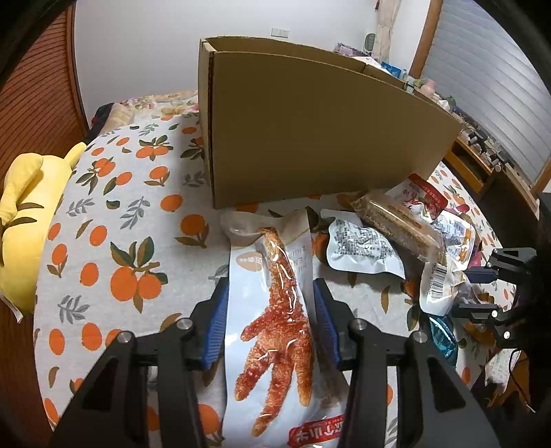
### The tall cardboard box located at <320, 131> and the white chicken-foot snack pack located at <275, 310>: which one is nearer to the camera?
The closer one is the white chicken-foot snack pack.

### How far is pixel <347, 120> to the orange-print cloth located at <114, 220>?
I'd say 0.208 m.

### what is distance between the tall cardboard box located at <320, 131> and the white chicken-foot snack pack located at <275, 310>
Close to 0.120 m.

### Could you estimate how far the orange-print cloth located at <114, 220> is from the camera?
I'd say 0.149 m.

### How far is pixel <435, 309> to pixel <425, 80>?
I'd say 2.024 m.

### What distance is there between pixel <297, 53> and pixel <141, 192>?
roughly 0.313 m

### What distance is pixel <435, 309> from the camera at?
It's 0.132 m away.

